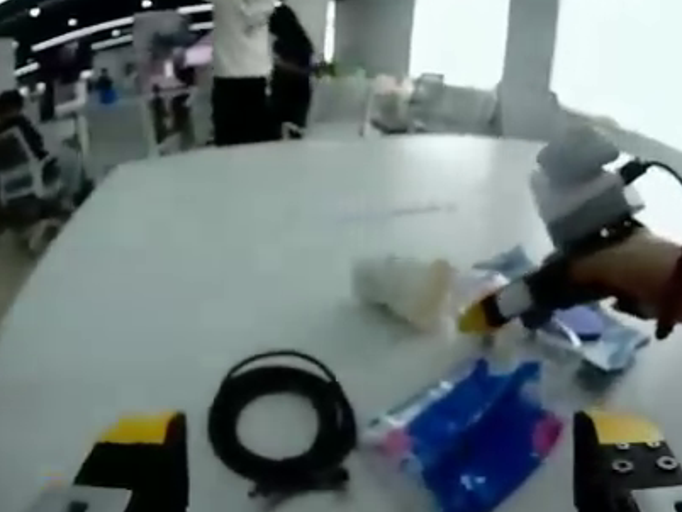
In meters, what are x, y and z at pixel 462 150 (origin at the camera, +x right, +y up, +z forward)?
(0.371, 0.333, 1.041)

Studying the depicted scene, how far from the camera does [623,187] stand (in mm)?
181

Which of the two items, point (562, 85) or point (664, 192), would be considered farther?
point (562, 85)

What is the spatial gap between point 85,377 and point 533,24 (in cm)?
330.7

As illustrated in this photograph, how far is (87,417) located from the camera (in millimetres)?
224

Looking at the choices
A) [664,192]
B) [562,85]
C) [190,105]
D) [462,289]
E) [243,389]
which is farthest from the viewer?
[190,105]

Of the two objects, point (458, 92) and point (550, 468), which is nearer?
point (550, 468)

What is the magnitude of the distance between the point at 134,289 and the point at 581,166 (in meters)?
0.462

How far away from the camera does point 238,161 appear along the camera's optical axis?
2.836ft

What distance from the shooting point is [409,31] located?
152.79 inches

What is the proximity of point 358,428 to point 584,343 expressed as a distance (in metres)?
0.240

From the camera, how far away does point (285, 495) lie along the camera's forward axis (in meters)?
0.191

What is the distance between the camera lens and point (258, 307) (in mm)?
364

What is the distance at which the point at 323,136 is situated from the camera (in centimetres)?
218.1

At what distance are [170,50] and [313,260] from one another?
123.05 inches

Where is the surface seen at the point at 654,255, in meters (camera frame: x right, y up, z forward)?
(0.187, 0.002, 0.156)

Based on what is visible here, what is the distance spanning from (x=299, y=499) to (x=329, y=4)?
652.2 cm

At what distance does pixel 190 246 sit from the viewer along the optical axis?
47.7 cm

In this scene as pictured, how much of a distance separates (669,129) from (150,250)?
253.2cm

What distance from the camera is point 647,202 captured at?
0.756 meters

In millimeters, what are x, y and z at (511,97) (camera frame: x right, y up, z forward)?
(728, 705, 1340)

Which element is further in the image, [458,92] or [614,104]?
[458,92]

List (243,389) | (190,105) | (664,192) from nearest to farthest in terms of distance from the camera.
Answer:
(243,389) < (664,192) < (190,105)
